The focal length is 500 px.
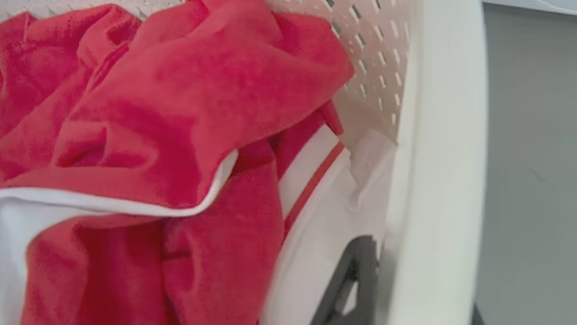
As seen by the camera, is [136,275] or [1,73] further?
[1,73]

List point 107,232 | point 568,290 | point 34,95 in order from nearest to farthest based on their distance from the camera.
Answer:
point 107,232 < point 568,290 < point 34,95

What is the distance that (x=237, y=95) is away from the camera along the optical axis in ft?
0.440

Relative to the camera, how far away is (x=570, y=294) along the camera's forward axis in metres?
0.188

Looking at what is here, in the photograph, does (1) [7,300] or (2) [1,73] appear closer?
(1) [7,300]

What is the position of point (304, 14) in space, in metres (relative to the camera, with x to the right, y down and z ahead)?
(0.006, -0.050, 0.176)

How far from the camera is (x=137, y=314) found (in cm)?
13.2

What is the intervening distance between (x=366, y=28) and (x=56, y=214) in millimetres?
103

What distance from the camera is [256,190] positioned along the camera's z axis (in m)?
0.152

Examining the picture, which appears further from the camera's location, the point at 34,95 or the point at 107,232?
the point at 34,95

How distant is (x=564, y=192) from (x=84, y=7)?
221mm

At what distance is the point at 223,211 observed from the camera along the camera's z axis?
0.467 feet

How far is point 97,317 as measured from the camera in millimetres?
127

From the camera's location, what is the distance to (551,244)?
19.7 cm

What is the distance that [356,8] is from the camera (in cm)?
15.9

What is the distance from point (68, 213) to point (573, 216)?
0.613 feet

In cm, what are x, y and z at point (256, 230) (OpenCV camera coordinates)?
(-0.9, 2.0, 15.0)

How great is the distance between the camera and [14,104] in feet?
0.859

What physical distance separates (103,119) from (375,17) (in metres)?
0.082

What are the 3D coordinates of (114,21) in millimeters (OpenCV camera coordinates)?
(-69, -57, 224)

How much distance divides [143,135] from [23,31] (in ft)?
0.516

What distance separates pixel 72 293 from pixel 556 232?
18.0cm

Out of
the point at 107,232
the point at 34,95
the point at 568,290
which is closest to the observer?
the point at 107,232
